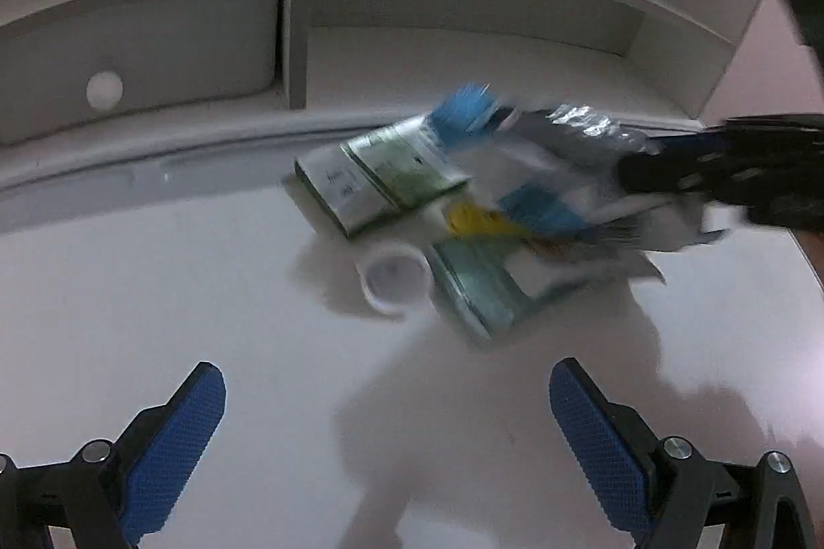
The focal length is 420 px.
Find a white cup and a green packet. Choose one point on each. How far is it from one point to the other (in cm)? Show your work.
White cup: at (395, 278), depth ≈ 19.9 cm
Green packet: at (402, 170), depth ≈ 23.2 cm
Offset in the image plane ≈ 5.9 cm
Depth offset = 23.2 - 19.9 = 3.3 cm
Distance = sqrt(offset in the image plane^2 + depth offset^2) = sqrt(5.9^2 + 3.3^2) = 6.8 cm
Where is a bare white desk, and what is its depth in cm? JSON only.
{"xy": [112, 318], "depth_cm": 16.1}
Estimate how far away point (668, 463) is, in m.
0.061
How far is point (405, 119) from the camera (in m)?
0.278
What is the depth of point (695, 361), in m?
0.193
